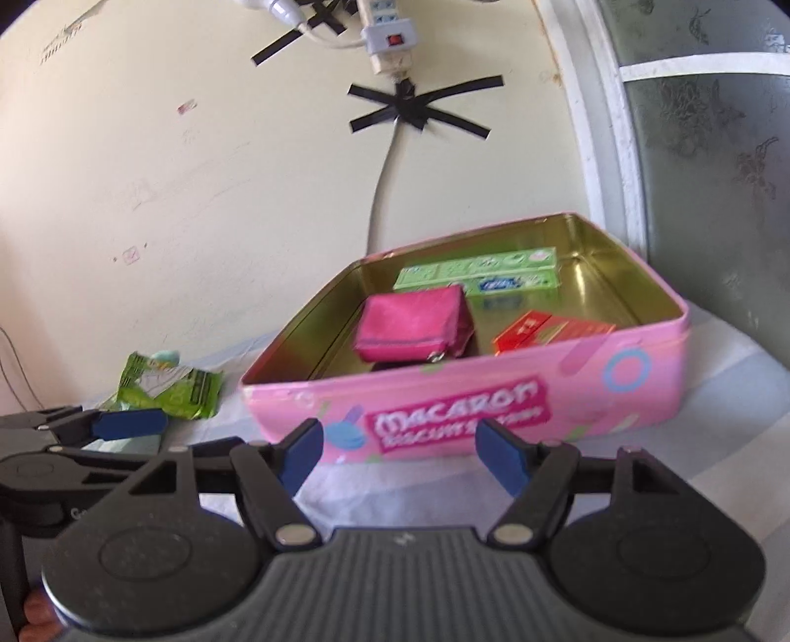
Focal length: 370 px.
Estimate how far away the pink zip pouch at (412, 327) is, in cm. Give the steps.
Physical span ~ 11.0 cm
Opposite edges: (353, 335), (472, 320)
Apparent span = sqrt((472 - 353)**2 + (335 - 320)**2) = 120 px
Distance from the camera = focal length * physical span / apparent span = 370 * 11.0 / 120 = 33.9 cm
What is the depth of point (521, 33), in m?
0.384
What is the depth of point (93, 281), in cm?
47.6
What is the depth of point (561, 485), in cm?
7.2
